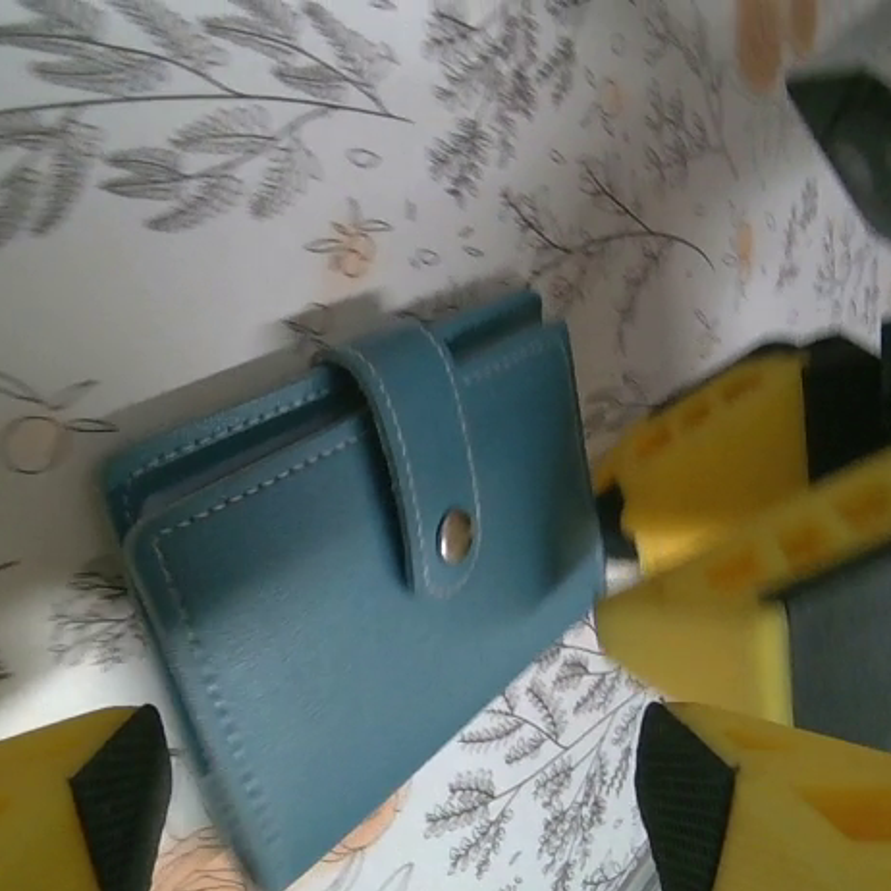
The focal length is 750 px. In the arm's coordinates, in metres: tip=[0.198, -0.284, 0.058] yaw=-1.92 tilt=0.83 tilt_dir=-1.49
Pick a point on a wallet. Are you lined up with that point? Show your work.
Wallet: pixel (363, 579)
Spot straight below the gripper: (264, 672)
Error right in the image ≈ 0.020 m
Error up in the image ≈ 0.010 m
Image right, in the arm's axes = (cos(yaw), sin(yaw)) = (cos(-1.92), sin(-1.92)) = (-0.342, -0.940)
Image up, in the arm's axes = (-sin(yaw), cos(yaw)) = (0.940, -0.342)
Move = error right · image right + error up · image up = 0.020 · (-0.342, -0.940) + 0.010 · (0.940, -0.342) = (0.003, -0.022) m
New position = tip + move = (0.198, -0.284) + (0.003, -0.022) = (0.201, -0.306) m
Distance to move = √(0.003² + (-0.022)²) = 0.022 m
Lined up (within 0.02 m)? 0.022 ≥ 0.02, so no
